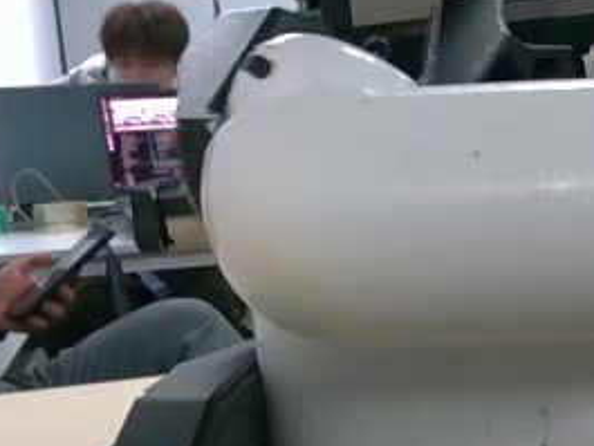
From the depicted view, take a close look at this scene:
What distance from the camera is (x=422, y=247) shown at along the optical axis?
70mm

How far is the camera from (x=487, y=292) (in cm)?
7.0

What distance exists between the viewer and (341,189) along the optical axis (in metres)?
0.072

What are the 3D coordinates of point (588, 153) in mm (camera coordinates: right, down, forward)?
(23, -6, 68)

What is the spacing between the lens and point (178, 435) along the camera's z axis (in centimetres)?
7.7

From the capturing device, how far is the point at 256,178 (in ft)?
0.247

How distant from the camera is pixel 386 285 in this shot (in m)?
0.072

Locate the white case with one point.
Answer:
[514, 290]

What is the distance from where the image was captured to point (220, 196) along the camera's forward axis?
78 mm

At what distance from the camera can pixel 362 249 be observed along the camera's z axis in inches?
2.81
